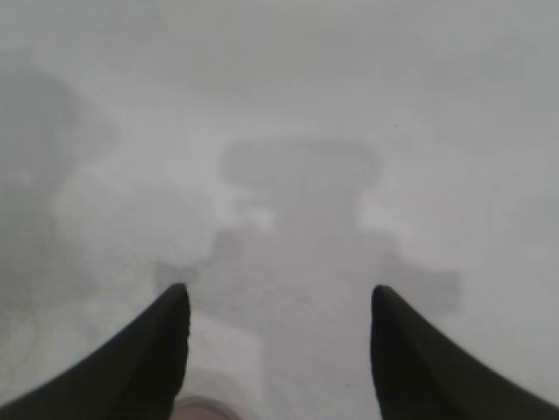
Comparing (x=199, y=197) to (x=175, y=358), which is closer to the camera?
(x=175, y=358)

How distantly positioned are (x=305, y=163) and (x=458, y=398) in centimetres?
18.1

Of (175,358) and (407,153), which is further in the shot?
(407,153)

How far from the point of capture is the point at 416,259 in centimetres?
23.9

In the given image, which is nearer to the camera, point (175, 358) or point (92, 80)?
point (175, 358)

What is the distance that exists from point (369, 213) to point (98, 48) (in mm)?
178

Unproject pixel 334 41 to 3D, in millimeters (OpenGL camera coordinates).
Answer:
(29, 87, -248)

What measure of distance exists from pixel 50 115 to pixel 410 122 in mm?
200

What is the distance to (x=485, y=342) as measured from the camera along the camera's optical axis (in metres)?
0.236

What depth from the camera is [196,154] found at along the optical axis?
0.815ft

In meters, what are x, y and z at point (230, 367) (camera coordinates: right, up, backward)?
(-0.028, -0.090, -0.243)

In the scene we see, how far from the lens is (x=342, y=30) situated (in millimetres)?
248

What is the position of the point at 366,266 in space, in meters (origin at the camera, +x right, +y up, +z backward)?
(0.045, -0.035, -0.241)

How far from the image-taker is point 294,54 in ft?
0.816

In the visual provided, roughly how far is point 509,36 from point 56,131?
0.254m

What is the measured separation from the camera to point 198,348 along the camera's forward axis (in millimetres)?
244

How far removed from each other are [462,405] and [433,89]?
0.203 metres

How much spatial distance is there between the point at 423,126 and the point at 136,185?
160mm

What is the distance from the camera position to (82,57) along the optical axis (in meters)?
0.256

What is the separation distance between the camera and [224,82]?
9.84 inches

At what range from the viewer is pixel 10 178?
0.836 feet
